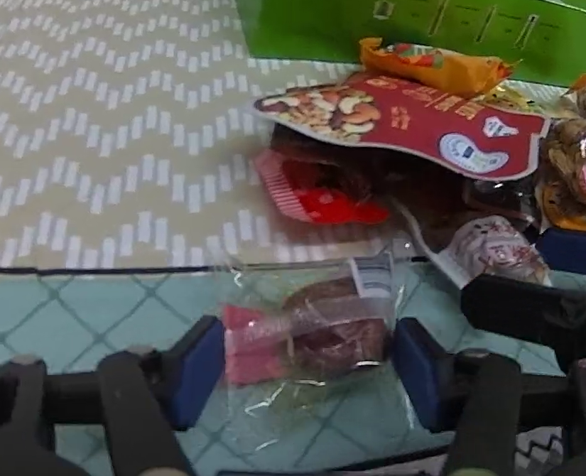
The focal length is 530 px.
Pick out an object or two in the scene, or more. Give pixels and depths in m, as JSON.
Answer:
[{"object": "white-and-red printed wrapper", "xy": [501, 249], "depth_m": 0.196}, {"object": "orange foil packet", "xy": [429, 60], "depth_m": 0.271}]

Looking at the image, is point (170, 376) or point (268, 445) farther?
point (268, 445)

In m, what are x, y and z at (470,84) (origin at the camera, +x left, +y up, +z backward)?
(-0.096, 0.082, -0.268)

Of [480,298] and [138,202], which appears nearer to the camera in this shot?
[480,298]

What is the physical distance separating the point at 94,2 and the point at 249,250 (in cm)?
22.7

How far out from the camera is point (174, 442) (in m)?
0.071

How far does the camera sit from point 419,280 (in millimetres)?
218

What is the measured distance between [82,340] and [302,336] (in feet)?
0.262

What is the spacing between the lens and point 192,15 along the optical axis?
323mm

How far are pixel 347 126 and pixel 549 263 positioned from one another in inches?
4.16

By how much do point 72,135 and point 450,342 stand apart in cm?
19.3

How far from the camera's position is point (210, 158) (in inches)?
9.49

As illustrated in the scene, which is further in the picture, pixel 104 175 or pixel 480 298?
pixel 104 175

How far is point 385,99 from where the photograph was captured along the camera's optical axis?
0.733ft

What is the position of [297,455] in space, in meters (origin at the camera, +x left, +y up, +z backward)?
(-0.001, -0.071, -0.162)

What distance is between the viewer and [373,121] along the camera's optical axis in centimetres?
21.2

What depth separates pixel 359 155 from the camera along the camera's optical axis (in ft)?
0.741

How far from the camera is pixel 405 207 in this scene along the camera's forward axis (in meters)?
0.224
